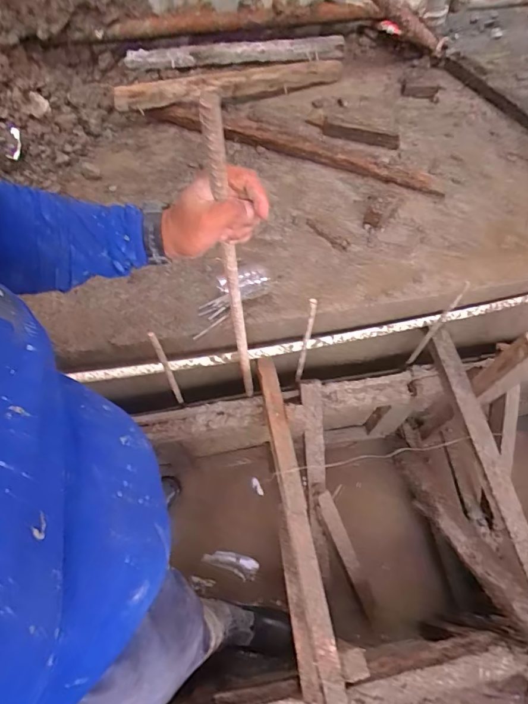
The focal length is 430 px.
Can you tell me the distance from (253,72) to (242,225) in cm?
93.4

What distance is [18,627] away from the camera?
21.4 cm

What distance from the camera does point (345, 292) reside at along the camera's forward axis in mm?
1037

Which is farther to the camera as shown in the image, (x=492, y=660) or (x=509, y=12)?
(x=509, y=12)

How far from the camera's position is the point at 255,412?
1.047 meters

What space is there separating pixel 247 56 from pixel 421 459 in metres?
1.276

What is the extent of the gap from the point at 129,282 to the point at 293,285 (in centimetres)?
38.2

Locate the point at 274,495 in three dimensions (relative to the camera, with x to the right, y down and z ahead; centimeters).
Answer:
(3.2, 44.4, 134.4)

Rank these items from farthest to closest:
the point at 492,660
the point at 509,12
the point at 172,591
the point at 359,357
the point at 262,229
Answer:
the point at 509,12
the point at 359,357
the point at 262,229
the point at 492,660
the point at 172,591

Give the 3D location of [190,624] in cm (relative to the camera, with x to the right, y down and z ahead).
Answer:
(-12.4, 45.8, 73.2)

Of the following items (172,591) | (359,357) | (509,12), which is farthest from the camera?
(509,12)

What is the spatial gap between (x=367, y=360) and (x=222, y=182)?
2.989 ft

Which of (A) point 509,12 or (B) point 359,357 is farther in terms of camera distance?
(A) point 509,12

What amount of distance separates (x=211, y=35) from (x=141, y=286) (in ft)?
2.311

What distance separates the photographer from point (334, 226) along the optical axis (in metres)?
1.102

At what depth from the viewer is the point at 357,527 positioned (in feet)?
4.460

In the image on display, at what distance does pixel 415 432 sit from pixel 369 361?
1.011 ft

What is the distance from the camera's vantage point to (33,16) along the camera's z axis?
1003mm

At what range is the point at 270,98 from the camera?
1210mm

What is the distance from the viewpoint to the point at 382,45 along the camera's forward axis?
1.300 metres

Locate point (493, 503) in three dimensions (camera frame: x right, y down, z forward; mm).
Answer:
(498, 328, 943)

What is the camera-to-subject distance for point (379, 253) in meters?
1.095

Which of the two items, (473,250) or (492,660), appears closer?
(492,660)
